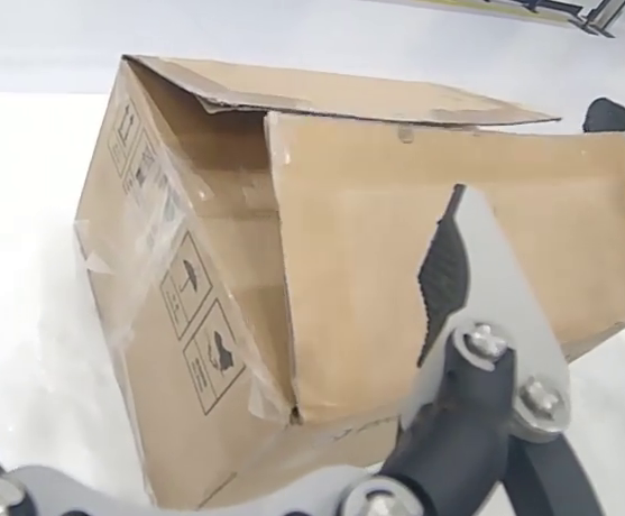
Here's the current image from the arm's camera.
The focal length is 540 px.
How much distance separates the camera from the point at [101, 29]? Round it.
172 centimetres.
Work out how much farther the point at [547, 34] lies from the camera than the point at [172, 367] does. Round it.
418 centimetres.
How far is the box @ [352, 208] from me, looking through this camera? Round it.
25 centimetres.
